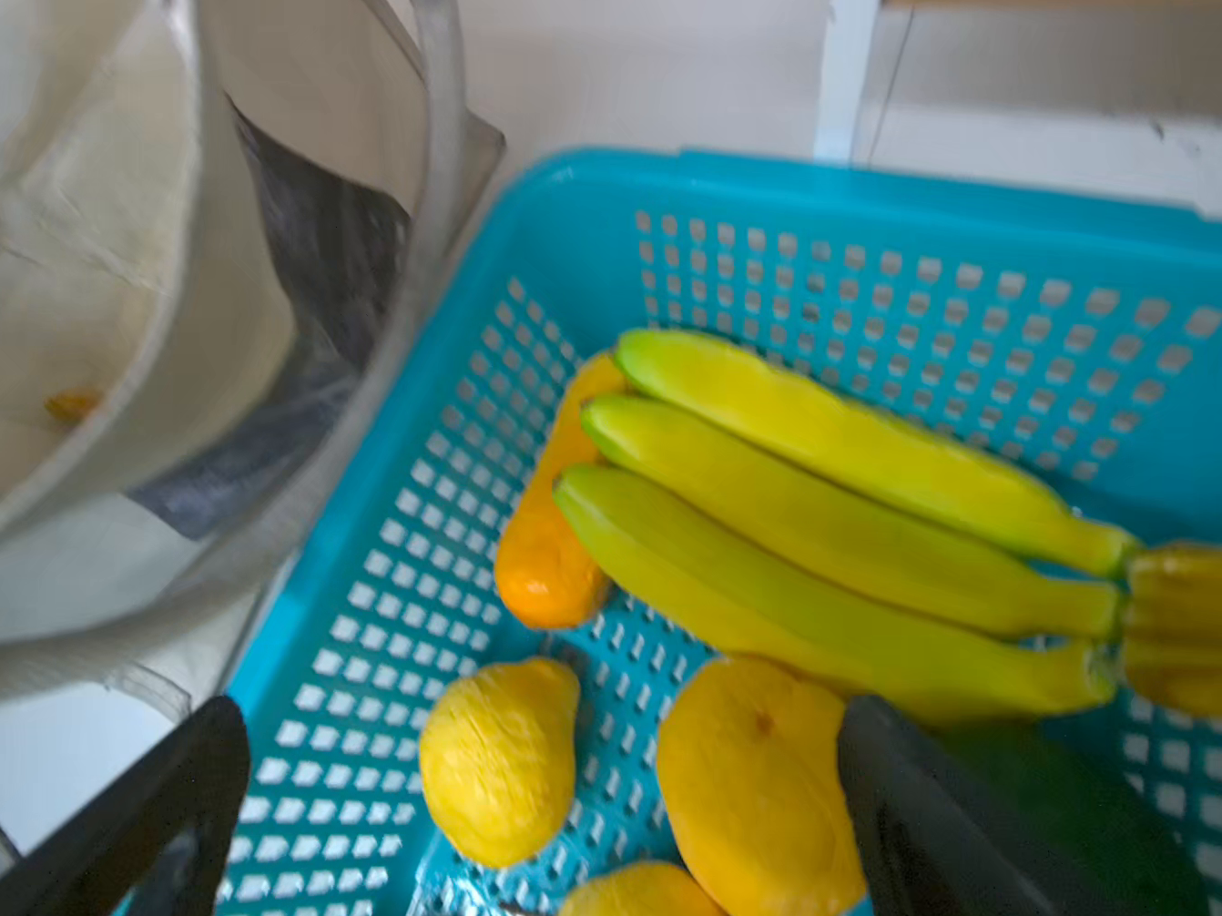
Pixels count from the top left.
The blue basket at <1169, 357> would vanish from the frame earliest under a pan in which direction, left or right? -> left
To slide the yellow banana at <750, 604> away from the wrinkled yellow fruit at <495, 740>, which way should I push it, left or right, from the camera's view? -> right
Which would survive longer if the image were gradually cropped from the left: the yellow banana at <750, 604> or the wrinkled yellow fruit at <495, 740>? -> the yellow banana
